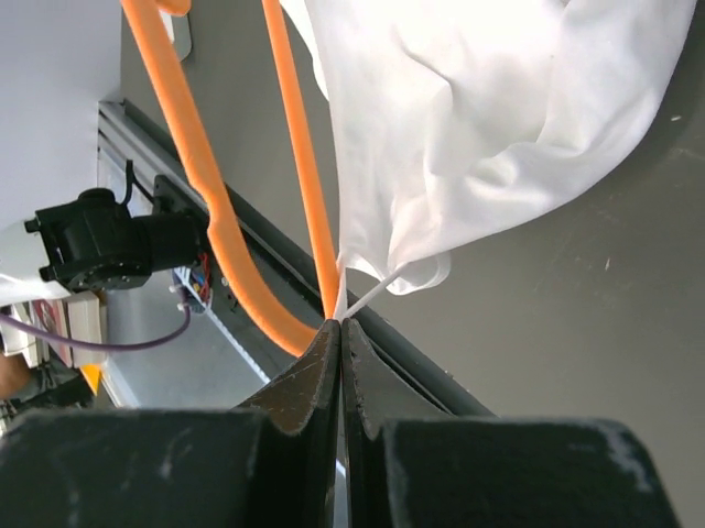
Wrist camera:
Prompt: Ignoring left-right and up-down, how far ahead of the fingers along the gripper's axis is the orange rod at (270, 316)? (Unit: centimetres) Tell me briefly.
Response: Approx. 0.9 cm.

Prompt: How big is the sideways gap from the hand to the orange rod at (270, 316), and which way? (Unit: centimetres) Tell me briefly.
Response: 2.7 cm left, more or less.

